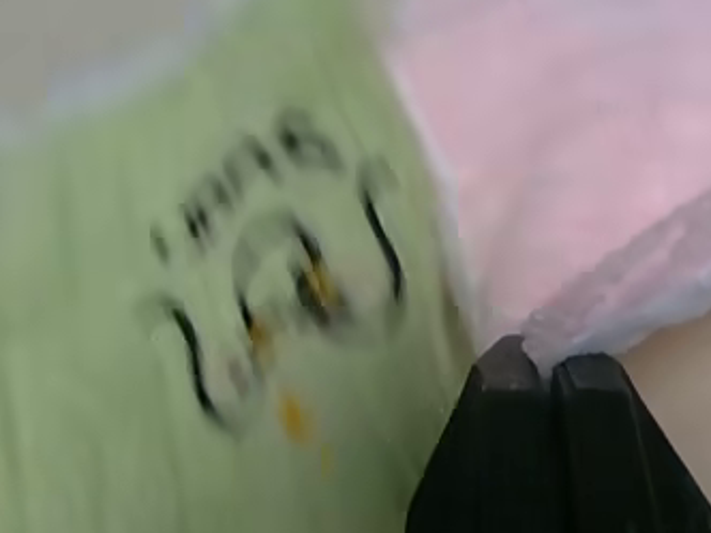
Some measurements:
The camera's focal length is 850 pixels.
Checking: how far is the spot at (97, 397) from my camera right now, in millimetres? Roughly is fine. -> 151 mm
Tell me if the spot at (690, 510) is farther away than the spot at (146, 221). -> nope
How far from the camera would you say the spot at (354, 52) is, in millimetres? Roughly is fine. -> 171 mm
What's the range from the camera to the spot at (125, 43), in millimetres? Roughly is fine. -> 271 mm
In three-dimensional space, how far apart are the spot at (493, 523) and the spot at (690, 510), in millimetres? Roughly is fine. -> 19 mm
Which has the lower depth value, the spot at (337, 497) or the spot at (493, 523)? -> the spot at (493, 523)
